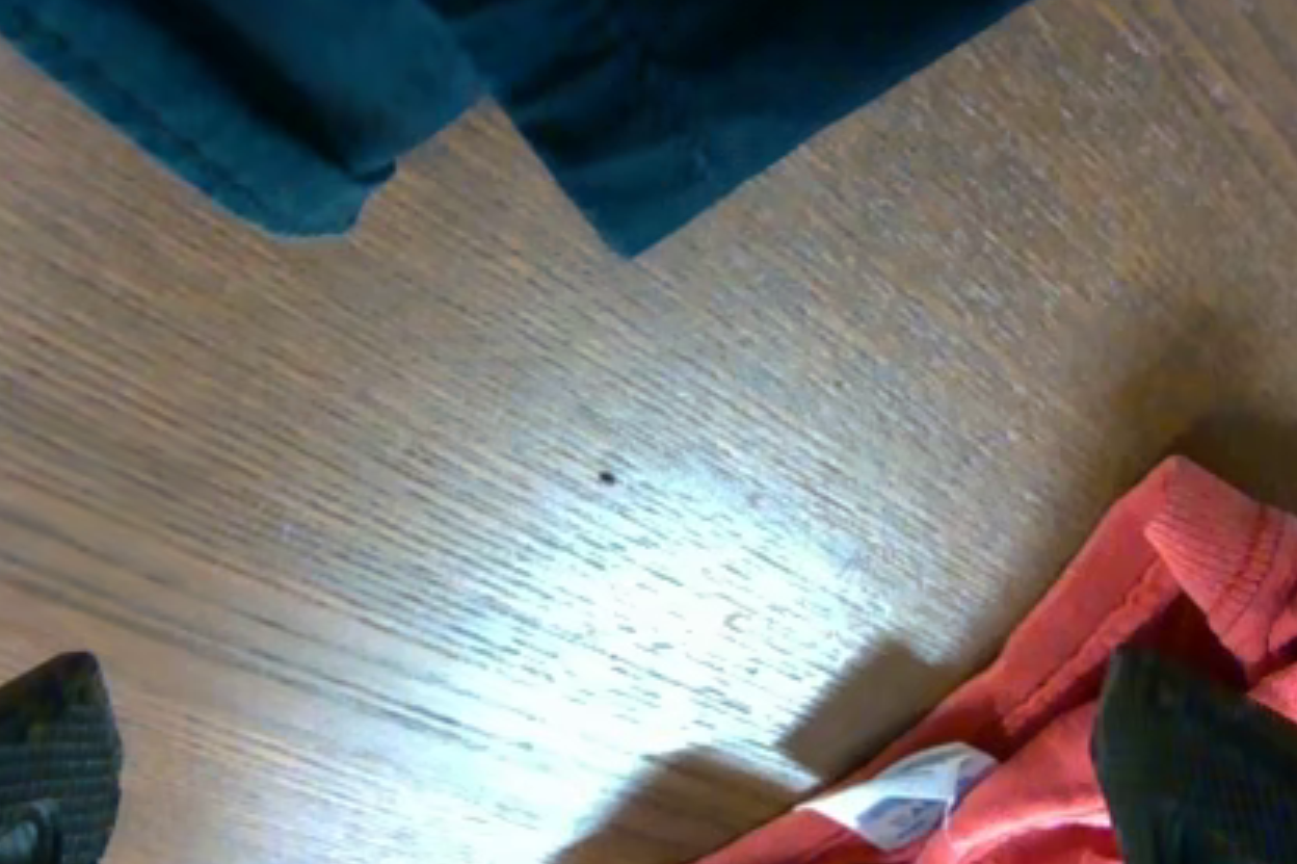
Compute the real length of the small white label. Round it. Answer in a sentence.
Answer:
The estimated length of the small white label is 3 cm.
